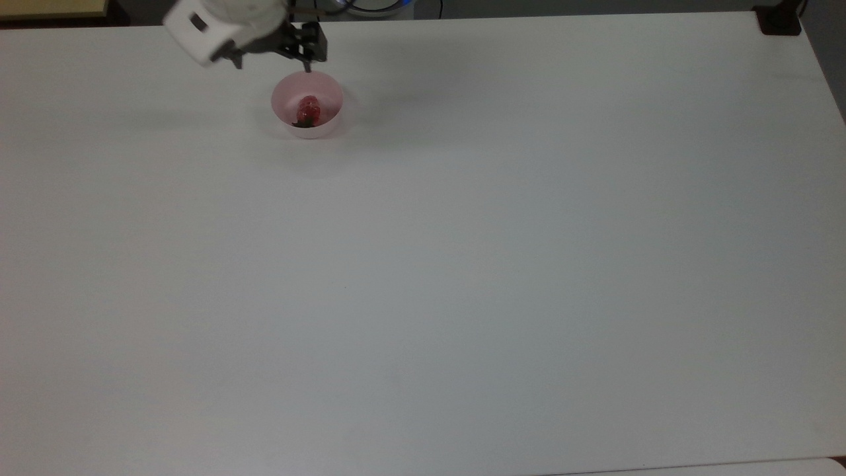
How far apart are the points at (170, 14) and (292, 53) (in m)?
0.165
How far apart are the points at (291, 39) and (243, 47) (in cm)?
6.3
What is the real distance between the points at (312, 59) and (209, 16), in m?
0.194
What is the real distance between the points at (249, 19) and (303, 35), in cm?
12.4
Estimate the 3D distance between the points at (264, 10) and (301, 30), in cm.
12.3
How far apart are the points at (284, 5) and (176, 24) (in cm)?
11.3
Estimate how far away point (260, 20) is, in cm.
61.0
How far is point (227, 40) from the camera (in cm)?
61.0
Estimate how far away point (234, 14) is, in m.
0.587
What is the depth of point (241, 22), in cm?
60.1
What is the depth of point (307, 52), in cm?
76.6
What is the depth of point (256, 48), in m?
0.680
